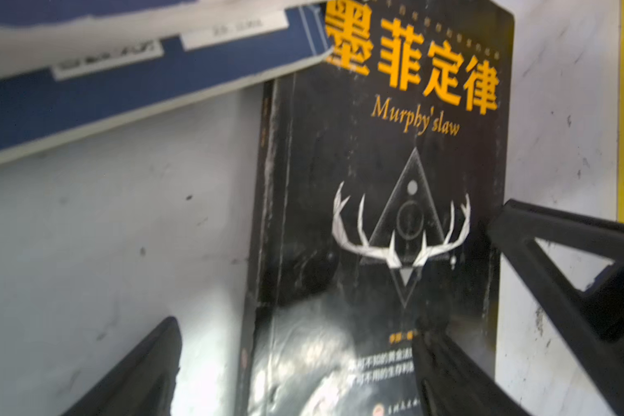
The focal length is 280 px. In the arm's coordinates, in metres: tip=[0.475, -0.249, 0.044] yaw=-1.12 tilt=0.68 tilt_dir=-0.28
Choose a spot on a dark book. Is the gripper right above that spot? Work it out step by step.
Dark book: pixel (385, 134)
Where the gripper would land: (288, 327)
Offset right in the image ≈ 0.045 m
Offset up in the image ≈ 0.068 m
Image right, in the arm's axes = (cos(yaw), sin(yaw)) = (cos(-1.12), sin(-1.12)) = (0.436, -0.900)
Image up, in the arm's axes = (-sin(yaw), cos(yaw)) = (0.900, 0.436)
Move = offset right · image right + offset up · image up = 0.045 · (0.436, -0.900) + 0.068 · (0.900, 0.436) = (0.081, -0.011) m
New position = tip + move = (0.475, -0.249) + (0.081, -0.011) = (0.556, -0.260) m
Distance to move = √(0.081² + (-0.011)²) = 0.082 m
Lined up (within 0.02 m)? 0.082 ≥ 0.02, so no
